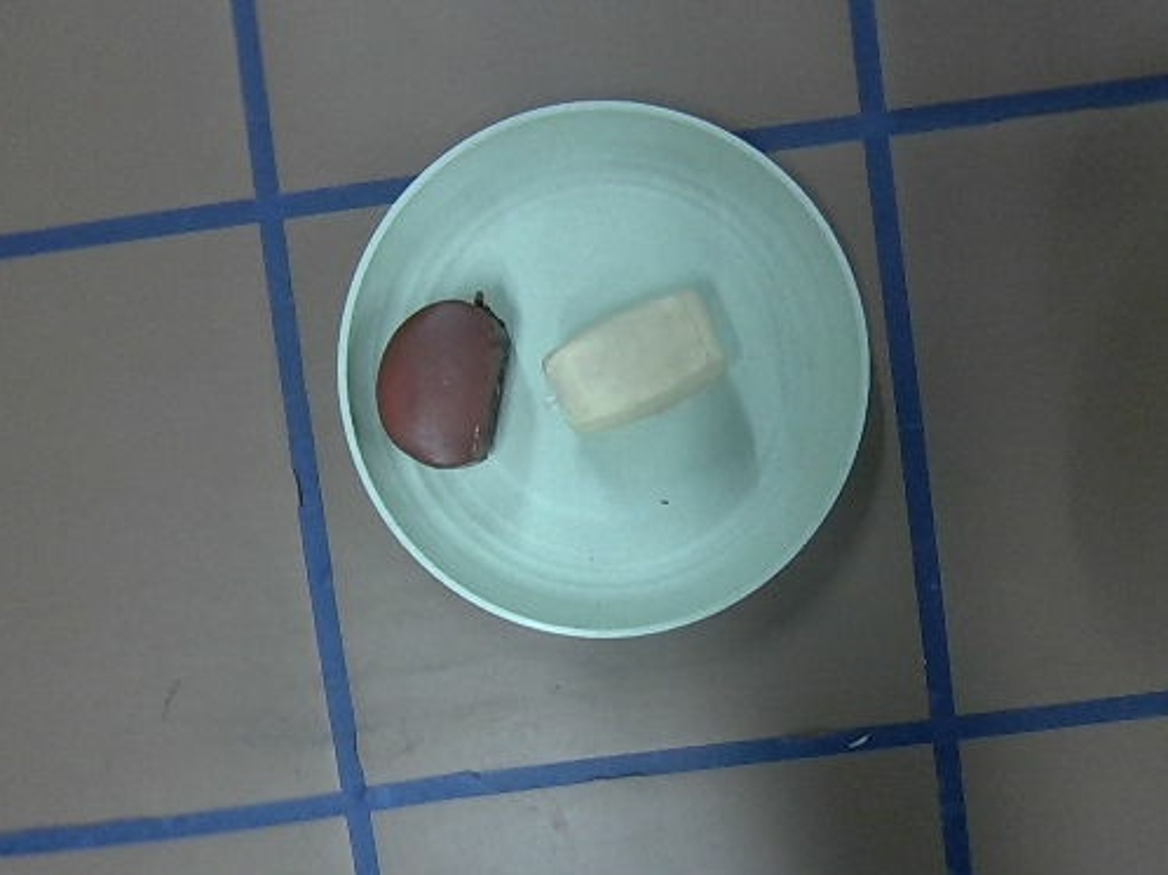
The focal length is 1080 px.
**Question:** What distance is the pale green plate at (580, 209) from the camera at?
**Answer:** 42.5 cm

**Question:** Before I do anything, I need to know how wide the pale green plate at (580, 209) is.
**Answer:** 20.0 cm

